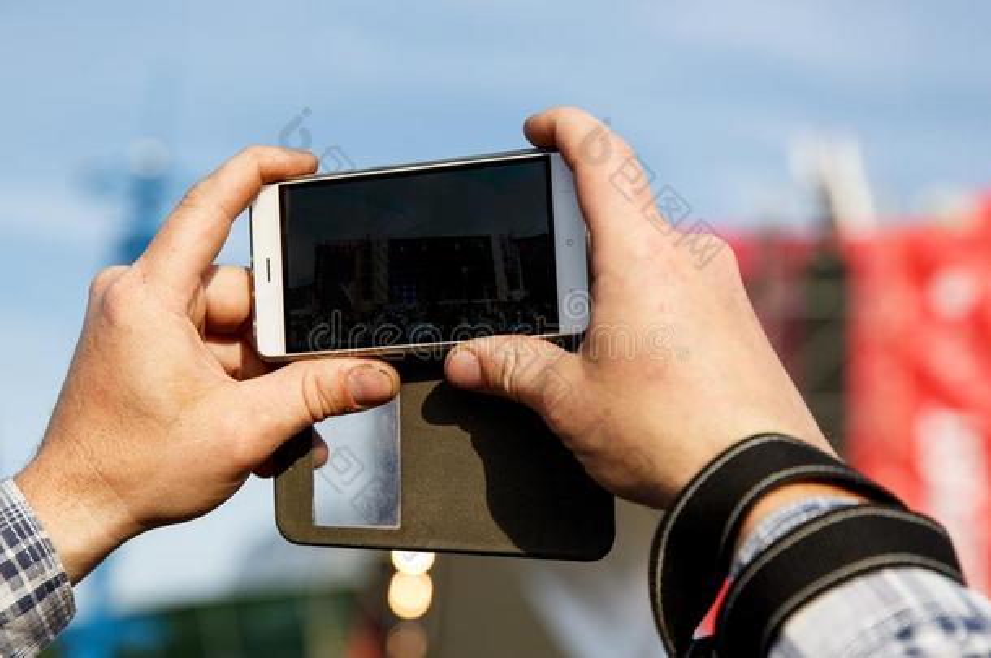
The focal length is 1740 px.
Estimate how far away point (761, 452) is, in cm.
65.5
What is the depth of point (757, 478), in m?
0.647
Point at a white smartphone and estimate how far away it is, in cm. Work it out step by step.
Pixel: (419, 255)
Endpoints: (254, 275), (585, 236)
Apparent size = √((585 − 254)² + (275 − 236)²) = 333 px
Actual size ≈ 15.3 cm
Distance from the camera = focal length × actual size / apparent size = 1740 × 15.3 / 333 = 79.9 cm
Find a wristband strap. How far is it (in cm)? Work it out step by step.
Pixel: (824, 567)
Endpoints: (707, 649), (934, 522)
Apparent size = √((934 − 707)² + (649 − 522)²) = 260 px
Actual size ≈ 9.3 cm
Distance from the camera = focal length × actual size / apparent size = 1740 × 9.3 / 260 = 62.2 cm
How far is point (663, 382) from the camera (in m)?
0.696
